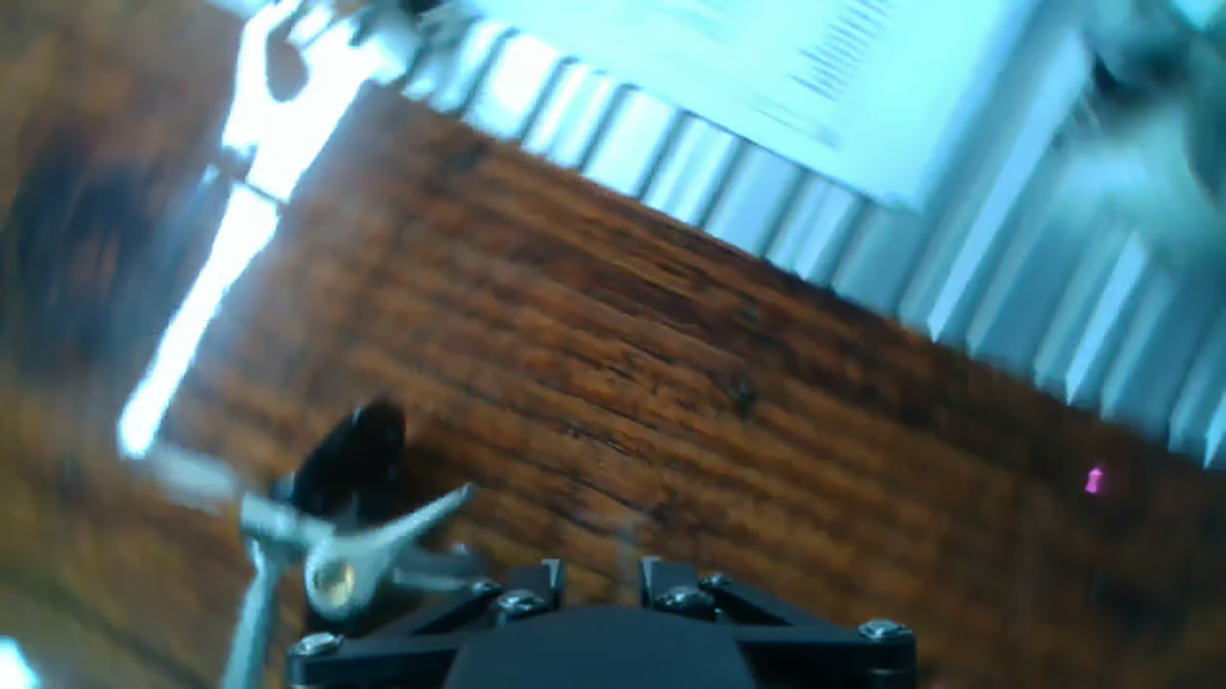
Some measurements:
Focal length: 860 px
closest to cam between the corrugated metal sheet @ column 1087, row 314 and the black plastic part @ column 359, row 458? black plastic part
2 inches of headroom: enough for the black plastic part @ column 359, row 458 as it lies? nope
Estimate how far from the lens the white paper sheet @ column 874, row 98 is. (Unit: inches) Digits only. 19.4
